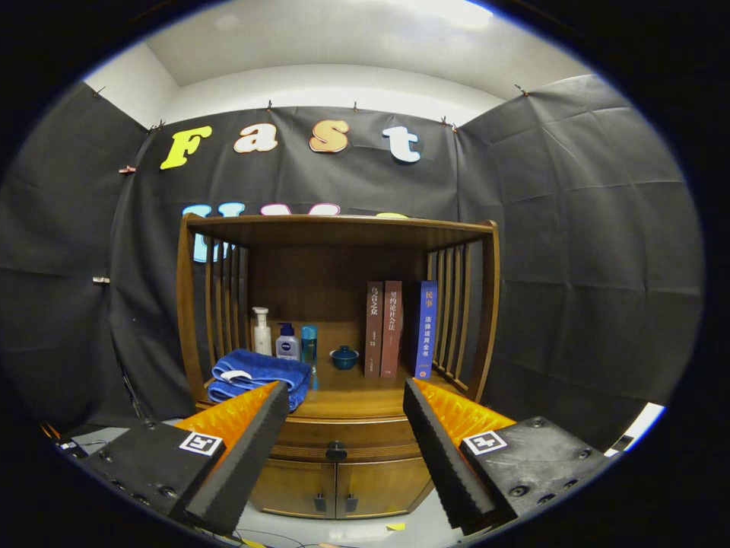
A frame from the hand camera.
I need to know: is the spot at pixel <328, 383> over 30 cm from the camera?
Yes.
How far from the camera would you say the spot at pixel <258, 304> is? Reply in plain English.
Somewhere near 69.1 cm.
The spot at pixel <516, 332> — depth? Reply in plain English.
84.8 cm.
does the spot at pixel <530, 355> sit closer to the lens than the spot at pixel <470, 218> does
Yes.
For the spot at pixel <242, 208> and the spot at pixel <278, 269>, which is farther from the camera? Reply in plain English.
The spot at pixel <242, 208> is the farther one.
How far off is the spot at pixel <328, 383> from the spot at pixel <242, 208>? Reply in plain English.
They're about 99.7 cm apart.
